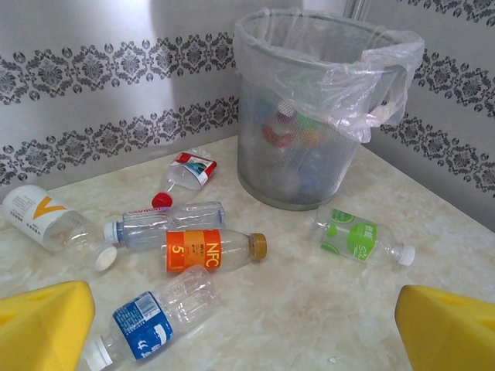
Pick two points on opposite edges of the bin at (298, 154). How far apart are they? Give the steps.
Physical size ≈ 35.6 cm
Edge pixels: (301, 209), (333, 16)
Size in the image = √((333 - 301)² + (209 - 16)²) = 196 px
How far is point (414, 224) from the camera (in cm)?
57.4
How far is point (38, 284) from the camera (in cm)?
41.7
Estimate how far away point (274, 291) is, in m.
0.44
